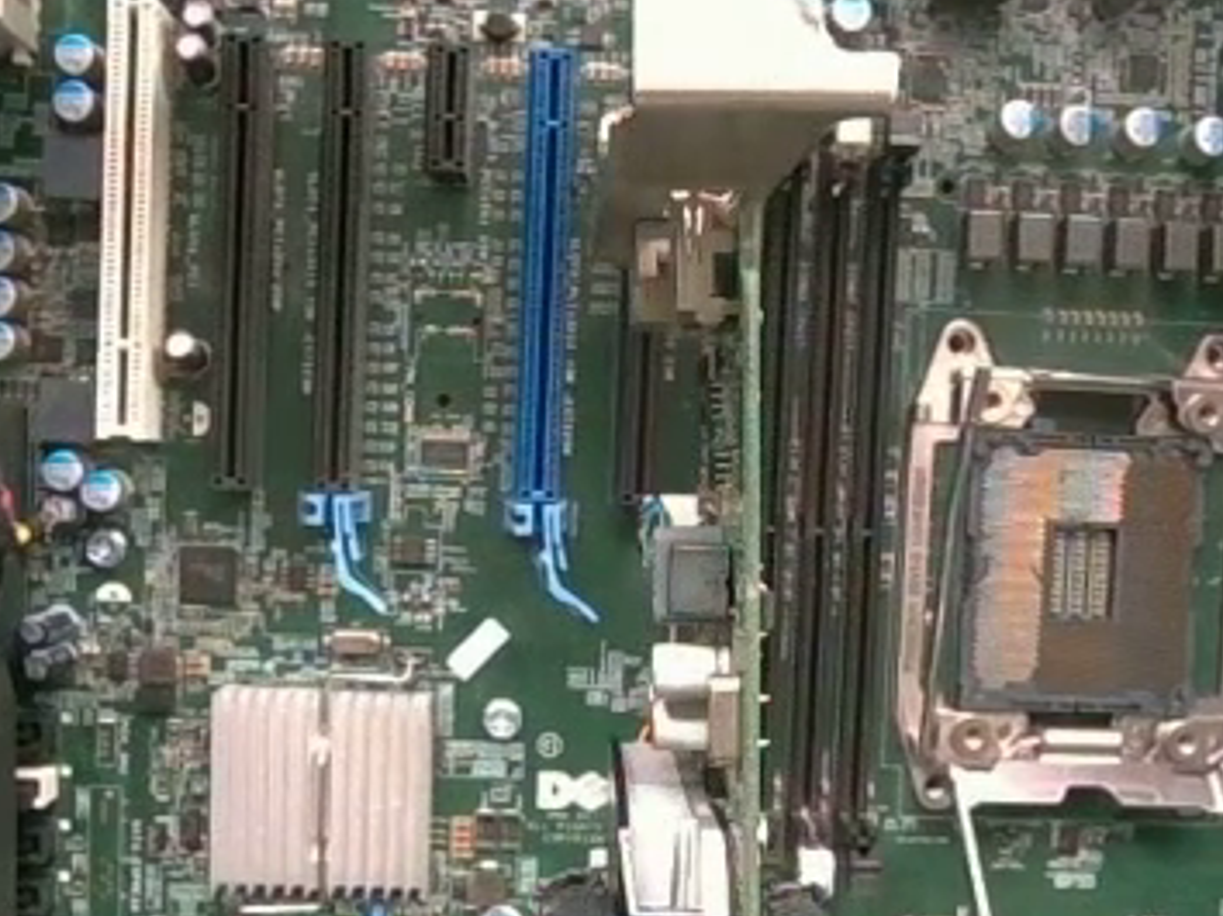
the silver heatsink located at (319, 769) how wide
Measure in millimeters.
About 44 millimeters across.
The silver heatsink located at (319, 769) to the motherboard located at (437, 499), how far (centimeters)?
~5.9 centimeters
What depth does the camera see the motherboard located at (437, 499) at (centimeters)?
Roughly 28.1 centimeters from the viewpoint.
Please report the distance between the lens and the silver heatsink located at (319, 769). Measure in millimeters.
The depth is 274 millimeters.
